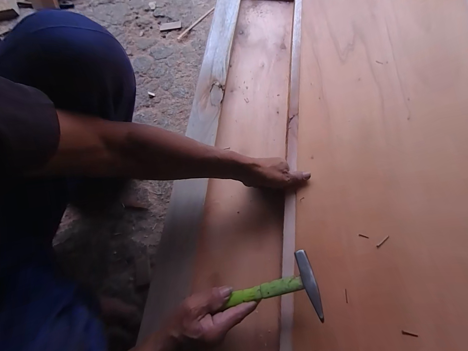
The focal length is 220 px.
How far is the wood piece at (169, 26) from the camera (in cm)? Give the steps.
Edge pixels: (159, 28), (181, 24)
Physical span ≈ 8.0 cm
Span in the image = √((181 − 159)² + (28 − 24)²) = 22 px
Distance = focal length × physical span / span in the image = 220 × 8.0 / 22 = 80.0 cm
